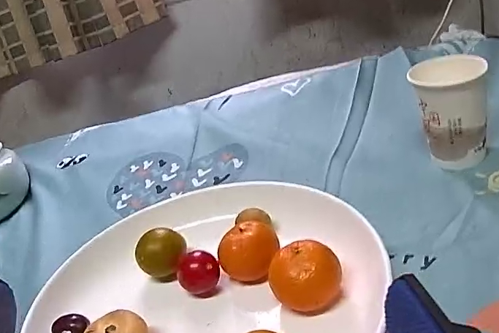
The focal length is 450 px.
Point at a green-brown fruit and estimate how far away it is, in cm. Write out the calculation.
Position in the image: (161, 252)
Endpoints: (149, 276), (167, 228)
Apparent size = sqrt((167 - 149)^2 + (276 - 228)^2) = 51 px
Physical size: about 4.0 cm
Distance = focal length * physical size / apparent size = 450 * 4.0 / 51 = 35.3 cm
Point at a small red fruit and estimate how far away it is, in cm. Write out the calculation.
Position in the image: (198, 271)
Endpoints: (194, 295), (203, 250)
Apparent size = sqrt((203 - 194)^2 + (295 - 250)^2) = 46 px
Physical size: about 3.3 cm
Distance = focal length * physical size / apparent size = 450 * 3.3 / 46 = 32.3 cm
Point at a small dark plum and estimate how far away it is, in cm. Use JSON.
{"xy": [69, 332], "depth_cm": 28.7}
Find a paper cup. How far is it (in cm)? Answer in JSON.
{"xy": [448, 112], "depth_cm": 31.9}
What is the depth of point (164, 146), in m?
0.568
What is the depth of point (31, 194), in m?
0.591
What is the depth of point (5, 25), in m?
1.016
